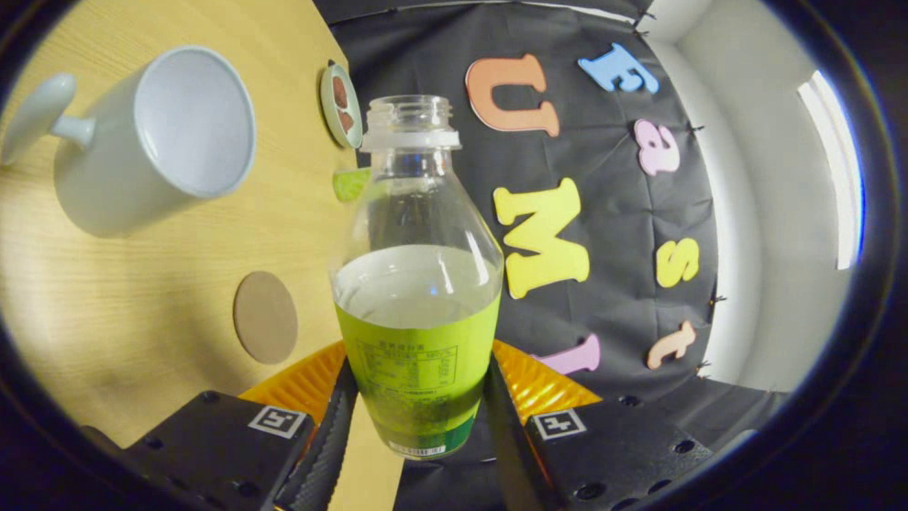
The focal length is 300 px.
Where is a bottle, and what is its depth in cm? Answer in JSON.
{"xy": [418, 267], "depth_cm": 8.8}
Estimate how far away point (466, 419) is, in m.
0.114
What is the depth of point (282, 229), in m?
0.371
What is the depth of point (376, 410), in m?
0.108
